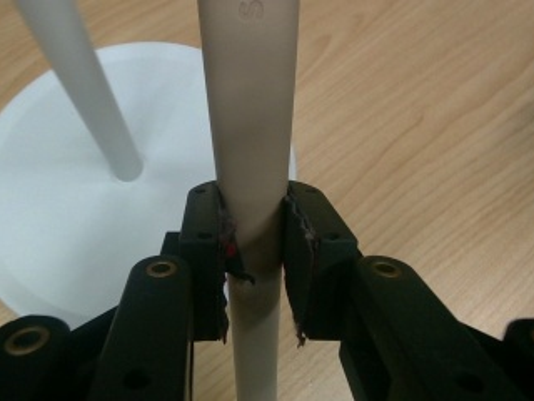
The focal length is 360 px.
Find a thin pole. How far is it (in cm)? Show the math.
Position in the image: (85, 84)
Endpoints: (67, 94), (104, 72)
Span in the image = sqrt((104 - 67)**2 + (94 - 72)**2) = 43 px
Physical span ~ 1.9 cm
Depth = focal length * physical span / span in the image = 360 * 1.9 / 43 = 15.9 cm
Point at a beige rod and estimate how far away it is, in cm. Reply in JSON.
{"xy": [252, 109], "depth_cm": 7.8}
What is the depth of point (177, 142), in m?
0.24
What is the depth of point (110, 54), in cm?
26.8
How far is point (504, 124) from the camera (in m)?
0.24
